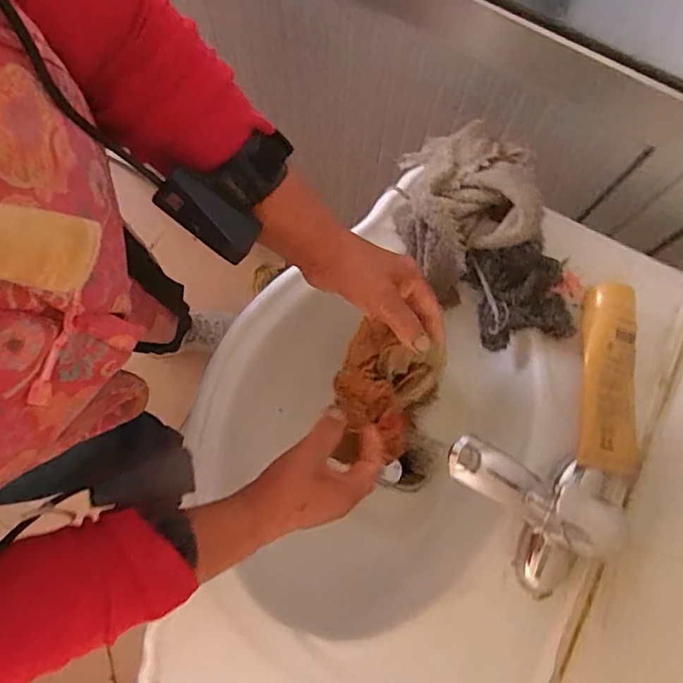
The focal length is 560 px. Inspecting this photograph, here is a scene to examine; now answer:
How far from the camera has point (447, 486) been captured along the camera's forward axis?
0.63 metres

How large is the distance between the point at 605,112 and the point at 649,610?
1.446 feet

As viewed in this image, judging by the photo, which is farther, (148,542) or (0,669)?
(148,542)

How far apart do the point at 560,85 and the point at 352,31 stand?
0.23m

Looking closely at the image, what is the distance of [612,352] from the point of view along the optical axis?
53.3cm

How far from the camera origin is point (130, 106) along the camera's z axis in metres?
0.36

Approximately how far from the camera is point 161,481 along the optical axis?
0.39 m

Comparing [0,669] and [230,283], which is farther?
[230,283]

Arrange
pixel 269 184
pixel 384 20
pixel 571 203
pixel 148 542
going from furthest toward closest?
pixel 571 203 > pixel 384 20 > pixel 269 184 > pixel 148 542

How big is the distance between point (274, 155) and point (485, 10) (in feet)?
0.87

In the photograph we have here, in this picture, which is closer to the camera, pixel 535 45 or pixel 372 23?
pixel 535 45

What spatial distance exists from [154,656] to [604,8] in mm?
669

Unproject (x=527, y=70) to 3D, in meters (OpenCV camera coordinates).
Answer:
(0.179, -0.261, 0.535)

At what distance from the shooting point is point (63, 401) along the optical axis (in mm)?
303

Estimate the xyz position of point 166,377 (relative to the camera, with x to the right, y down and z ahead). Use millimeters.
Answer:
(-383, 78, 1221)

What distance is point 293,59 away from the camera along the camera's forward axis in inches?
26.32

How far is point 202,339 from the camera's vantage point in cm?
121.9

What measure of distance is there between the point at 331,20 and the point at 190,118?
31.8cm

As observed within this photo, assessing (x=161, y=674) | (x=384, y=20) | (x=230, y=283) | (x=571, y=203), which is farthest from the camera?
(x=230, y=283)

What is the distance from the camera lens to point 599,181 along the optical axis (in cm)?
61.9

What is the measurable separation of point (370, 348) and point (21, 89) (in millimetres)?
313

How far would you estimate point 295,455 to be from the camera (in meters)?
0.44

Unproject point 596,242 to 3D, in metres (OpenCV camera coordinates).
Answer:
(0.285, -0.111, 0.621)
